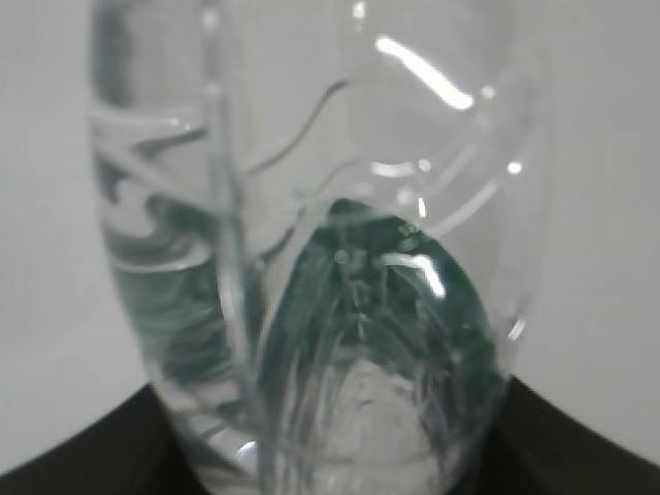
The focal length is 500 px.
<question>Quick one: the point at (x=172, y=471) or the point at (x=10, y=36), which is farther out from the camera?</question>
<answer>The point at (x=10, y=36)</answer>
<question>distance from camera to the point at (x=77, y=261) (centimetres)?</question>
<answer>26cm</answer>
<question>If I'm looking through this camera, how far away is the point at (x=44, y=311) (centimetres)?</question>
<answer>25cm</answer>
